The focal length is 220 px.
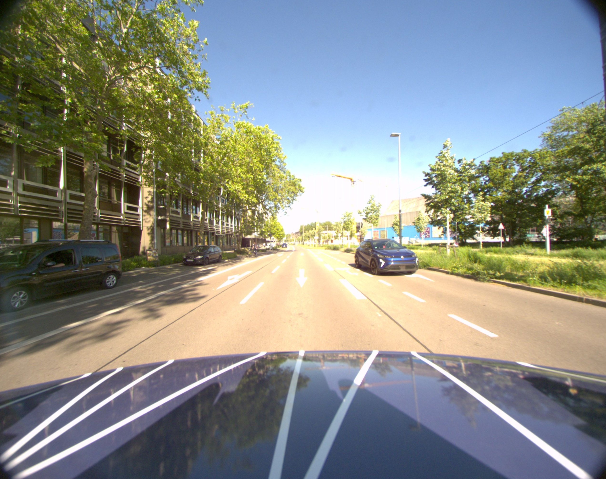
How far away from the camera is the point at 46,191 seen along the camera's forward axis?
14696 millimetres

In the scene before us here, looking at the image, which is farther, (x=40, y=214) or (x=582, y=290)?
(x=40, y=214)

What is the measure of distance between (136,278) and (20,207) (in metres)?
8.45

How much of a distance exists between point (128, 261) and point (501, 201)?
4812 centimetres

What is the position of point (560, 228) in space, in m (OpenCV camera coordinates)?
(38.76, -1.66, 33.06)

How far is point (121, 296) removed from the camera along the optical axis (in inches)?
303

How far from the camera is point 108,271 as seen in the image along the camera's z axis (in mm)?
8163

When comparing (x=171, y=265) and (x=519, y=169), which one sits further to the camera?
(x=519, y=169)

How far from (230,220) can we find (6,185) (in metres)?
29.9

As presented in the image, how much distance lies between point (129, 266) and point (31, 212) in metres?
6.81

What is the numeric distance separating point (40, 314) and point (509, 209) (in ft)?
159

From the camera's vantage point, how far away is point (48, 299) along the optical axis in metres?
6.21

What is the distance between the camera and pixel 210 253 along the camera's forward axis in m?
17.4

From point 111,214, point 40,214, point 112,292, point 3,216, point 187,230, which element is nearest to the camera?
point 112,292

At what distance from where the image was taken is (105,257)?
804 cm

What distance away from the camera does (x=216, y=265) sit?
59.3 feet

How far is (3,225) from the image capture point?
14.1m

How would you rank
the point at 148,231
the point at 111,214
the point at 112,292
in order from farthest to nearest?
the point at 148,231 → the point at 111,214 → the point at 112,292

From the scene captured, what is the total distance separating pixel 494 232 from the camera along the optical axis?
39.4m

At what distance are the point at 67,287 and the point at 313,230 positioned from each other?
206 ft

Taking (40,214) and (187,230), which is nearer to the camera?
(40,214)

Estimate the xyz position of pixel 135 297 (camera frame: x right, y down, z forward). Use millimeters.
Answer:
(-5783, 1987, 7460)

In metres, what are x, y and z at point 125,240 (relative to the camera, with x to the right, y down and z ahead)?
(-17.58, 0.11, 21.44)
